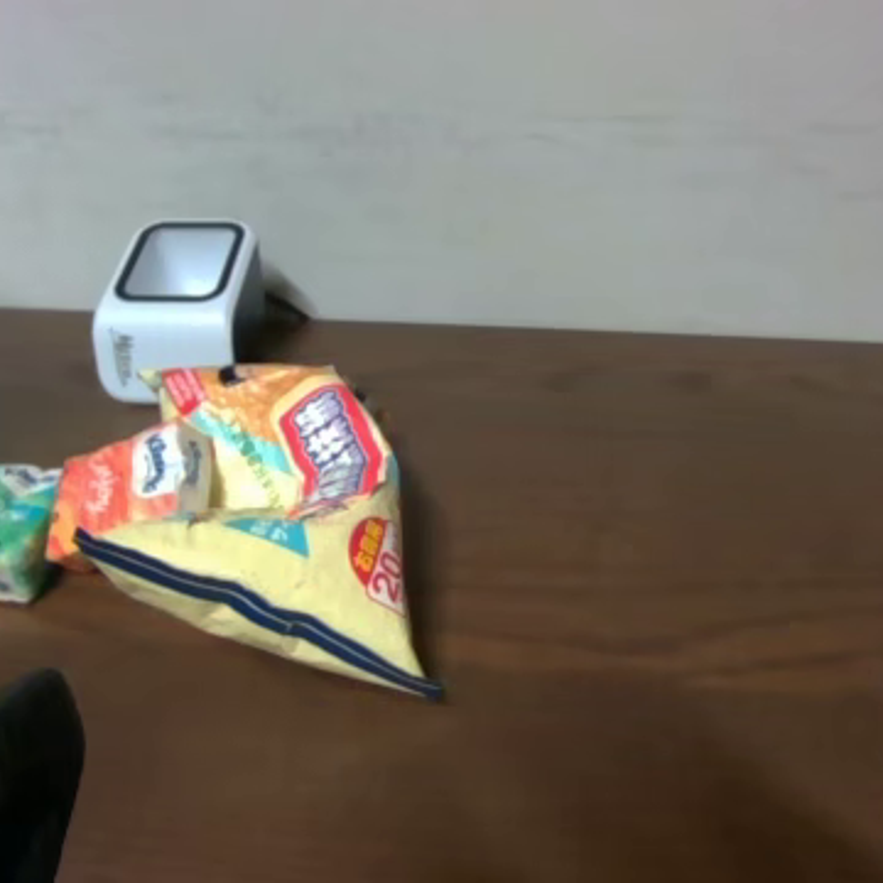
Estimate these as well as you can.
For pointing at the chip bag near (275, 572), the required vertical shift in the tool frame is down.
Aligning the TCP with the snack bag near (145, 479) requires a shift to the left.
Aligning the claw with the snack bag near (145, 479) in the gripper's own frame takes 14.3 cm to the left and 9.0 cm down.
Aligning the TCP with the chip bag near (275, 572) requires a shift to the left.
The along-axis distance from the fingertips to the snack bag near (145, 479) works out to 23.6 cm.
